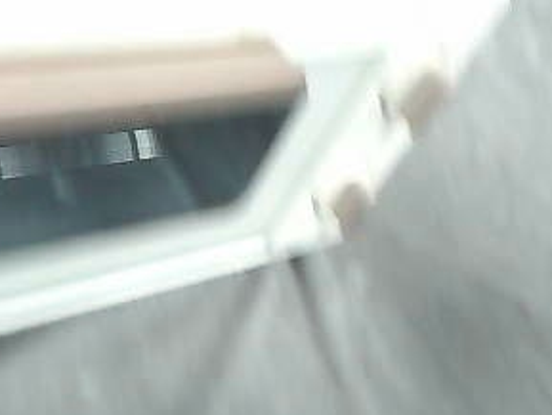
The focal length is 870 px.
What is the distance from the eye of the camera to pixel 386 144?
464mm

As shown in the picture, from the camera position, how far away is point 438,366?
537 millimetres

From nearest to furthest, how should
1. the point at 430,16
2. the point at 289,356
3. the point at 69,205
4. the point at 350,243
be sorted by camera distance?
the point at 430,16, the point at 69,205, the point at 289,356, the point at 350,243

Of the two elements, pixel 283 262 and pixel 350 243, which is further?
pixel 350 243

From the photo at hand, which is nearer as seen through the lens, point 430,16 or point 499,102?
point 430,16

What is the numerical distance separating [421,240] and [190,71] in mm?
352

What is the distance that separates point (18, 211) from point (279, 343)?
0.533 feet

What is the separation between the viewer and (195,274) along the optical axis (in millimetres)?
491

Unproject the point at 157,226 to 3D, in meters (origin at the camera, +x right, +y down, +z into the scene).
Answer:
(-0.061, 0.010, 0.444)

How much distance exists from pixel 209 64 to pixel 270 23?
0.146ft

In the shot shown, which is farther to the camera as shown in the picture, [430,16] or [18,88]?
[430,16]

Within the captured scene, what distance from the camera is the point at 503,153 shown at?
741 millimetres

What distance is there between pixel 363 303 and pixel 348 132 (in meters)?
0.146

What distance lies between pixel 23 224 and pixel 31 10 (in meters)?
0.189

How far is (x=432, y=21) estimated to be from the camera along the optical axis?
399 millimetres

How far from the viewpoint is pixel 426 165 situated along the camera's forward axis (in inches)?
26.79

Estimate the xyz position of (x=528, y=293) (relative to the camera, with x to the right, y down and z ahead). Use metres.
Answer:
(0.181, 0.062, 0.626)

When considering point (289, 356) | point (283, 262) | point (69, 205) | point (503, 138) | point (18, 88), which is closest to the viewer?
point (18, 88)

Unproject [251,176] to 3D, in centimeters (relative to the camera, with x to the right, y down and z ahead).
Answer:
(-1.3, -1.6, 45.3)

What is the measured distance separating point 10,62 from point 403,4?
0.182 m

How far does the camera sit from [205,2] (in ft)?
1.019

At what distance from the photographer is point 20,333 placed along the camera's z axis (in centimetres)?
42.5

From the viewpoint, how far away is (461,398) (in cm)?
52.7
